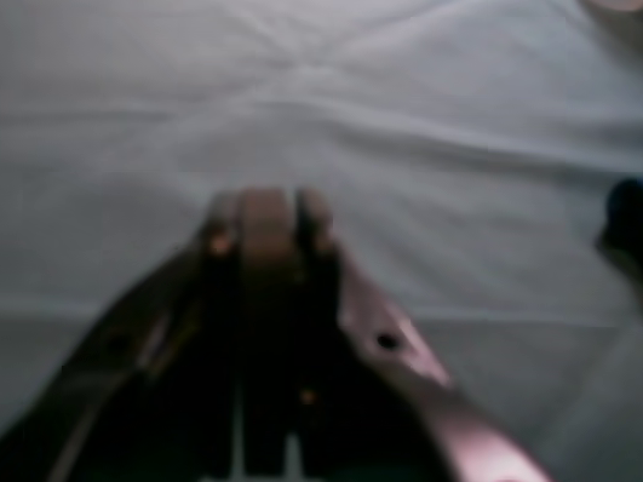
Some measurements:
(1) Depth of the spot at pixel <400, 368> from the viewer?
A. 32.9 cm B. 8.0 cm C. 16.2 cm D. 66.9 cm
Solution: B.
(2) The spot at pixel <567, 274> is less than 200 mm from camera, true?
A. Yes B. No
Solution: B.
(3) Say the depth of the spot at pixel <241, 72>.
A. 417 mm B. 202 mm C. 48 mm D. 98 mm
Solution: A.
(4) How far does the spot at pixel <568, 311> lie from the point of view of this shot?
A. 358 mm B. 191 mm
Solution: A.
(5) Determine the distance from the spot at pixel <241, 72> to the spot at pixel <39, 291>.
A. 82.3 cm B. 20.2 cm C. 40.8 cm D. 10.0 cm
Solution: B.
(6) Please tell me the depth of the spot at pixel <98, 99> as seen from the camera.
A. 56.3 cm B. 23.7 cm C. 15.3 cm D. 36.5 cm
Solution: D.
